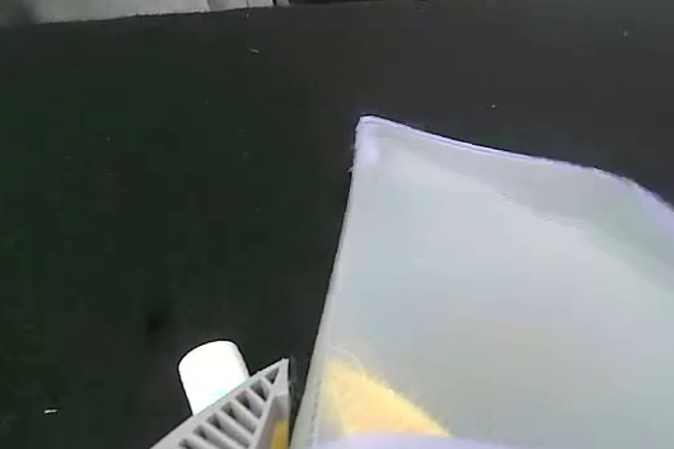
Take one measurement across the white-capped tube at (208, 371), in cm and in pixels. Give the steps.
Physical size ~ 2.1 cm
Edges: (183, 388), (240, 352)
Size in the image = sqrt((240 - 183)**2 + (388 - 352)**2) = 67 px
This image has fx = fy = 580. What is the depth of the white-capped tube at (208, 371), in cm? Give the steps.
Distance = focal length * physical size / size in the image = 580 * 2.1 / 67 = 18.2 cm
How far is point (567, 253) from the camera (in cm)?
23.2
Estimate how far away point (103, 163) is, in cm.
26.1
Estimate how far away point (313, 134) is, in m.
0.287
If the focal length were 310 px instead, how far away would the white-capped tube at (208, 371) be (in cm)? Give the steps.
Distance = focal length * physical size / size in the image = 310 * 2.1 / 67 = 9.7 cm
